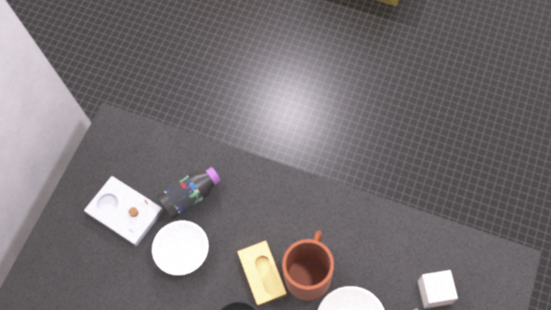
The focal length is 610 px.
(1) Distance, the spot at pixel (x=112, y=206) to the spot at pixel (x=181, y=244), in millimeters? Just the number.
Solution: 149
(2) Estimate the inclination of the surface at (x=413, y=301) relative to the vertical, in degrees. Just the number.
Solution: 90
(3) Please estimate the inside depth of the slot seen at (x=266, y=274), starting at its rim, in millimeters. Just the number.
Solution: 14
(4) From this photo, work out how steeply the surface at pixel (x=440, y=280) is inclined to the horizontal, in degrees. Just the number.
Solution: 0
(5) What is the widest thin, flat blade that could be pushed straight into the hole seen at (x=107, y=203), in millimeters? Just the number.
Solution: 40
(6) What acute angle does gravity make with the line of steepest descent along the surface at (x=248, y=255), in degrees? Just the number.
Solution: 90
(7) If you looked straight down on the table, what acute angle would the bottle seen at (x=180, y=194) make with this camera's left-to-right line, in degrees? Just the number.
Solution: 35
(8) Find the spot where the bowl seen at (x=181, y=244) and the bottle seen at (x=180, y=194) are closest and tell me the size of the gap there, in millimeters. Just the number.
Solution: 10
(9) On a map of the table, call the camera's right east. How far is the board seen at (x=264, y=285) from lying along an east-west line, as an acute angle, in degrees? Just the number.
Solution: 69
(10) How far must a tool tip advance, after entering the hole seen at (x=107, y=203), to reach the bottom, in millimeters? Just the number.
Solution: 11
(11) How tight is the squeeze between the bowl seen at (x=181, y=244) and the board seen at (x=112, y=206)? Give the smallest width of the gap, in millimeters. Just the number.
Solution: 33
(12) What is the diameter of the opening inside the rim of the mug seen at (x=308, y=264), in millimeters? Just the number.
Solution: 72
